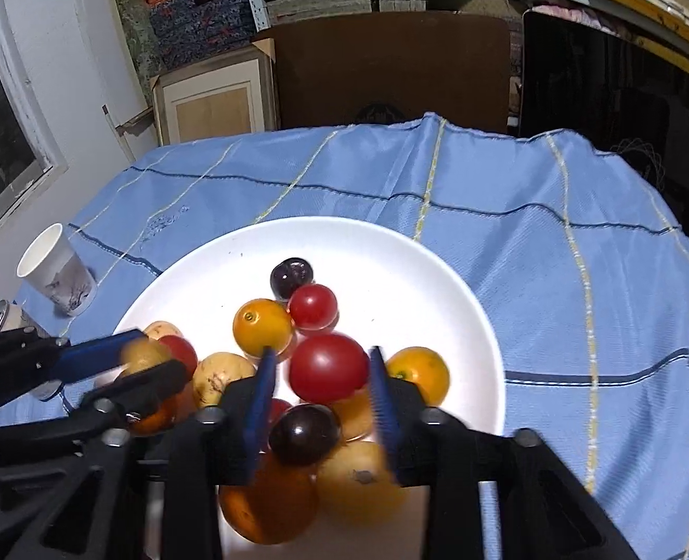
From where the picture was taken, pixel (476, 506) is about 4.9 cm away.
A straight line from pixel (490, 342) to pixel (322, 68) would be 112.2 cm long.
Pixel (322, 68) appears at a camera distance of 95.4 cm.
